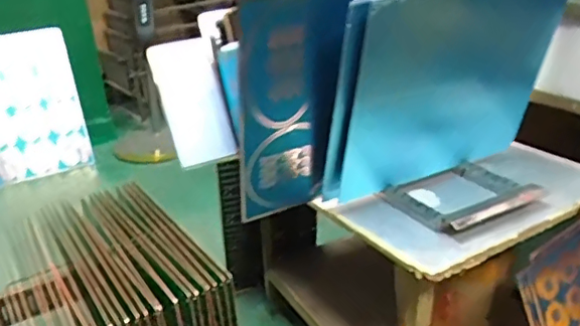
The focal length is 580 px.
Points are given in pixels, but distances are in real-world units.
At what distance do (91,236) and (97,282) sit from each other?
0.158 m

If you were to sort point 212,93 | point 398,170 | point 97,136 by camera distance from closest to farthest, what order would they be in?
point 212,93 → point 398,170 → point 97,136

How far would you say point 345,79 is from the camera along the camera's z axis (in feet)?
2.508

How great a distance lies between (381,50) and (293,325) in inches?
26.22

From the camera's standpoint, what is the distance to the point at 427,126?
45.66 inches

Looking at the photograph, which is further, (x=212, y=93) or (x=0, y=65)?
(x=0, y=65)

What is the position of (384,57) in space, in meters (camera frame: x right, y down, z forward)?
(0.184, -0.205, 1.128)

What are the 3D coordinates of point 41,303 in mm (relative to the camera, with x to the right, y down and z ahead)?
(-388, 220, 904)

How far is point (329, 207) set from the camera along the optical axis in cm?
91.2

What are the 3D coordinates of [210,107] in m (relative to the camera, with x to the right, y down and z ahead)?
(-0.149, -0.105, 1.087)

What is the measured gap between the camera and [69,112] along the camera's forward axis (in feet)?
7.321

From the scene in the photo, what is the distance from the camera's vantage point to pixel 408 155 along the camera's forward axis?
4.088 ft

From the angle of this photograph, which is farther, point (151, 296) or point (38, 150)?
point (38, 150)

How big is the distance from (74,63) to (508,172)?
1699mm

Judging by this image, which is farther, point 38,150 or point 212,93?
point 38,150

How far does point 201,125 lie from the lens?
1079mm

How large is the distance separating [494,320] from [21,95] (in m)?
1.868

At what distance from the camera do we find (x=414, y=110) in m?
1.157

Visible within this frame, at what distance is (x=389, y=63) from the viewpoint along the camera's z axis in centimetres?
112.9

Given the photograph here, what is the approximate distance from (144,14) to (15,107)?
1.960 ft

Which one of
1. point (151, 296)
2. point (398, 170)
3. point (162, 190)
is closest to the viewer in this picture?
point (151, 296)

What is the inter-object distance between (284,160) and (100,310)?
36.2 cm

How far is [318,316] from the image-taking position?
1.217 metres
